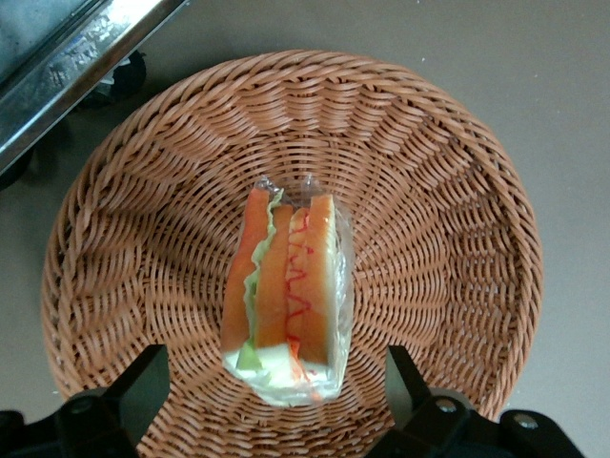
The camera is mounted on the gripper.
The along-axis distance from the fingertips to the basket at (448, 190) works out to 89 millimetres.
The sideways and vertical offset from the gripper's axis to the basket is 105 millimetres to the right and 67 millimetres up.
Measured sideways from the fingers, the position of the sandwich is 3 millimetres to the right.
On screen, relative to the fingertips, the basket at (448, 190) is higher.
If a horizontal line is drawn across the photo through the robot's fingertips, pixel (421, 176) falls above it.
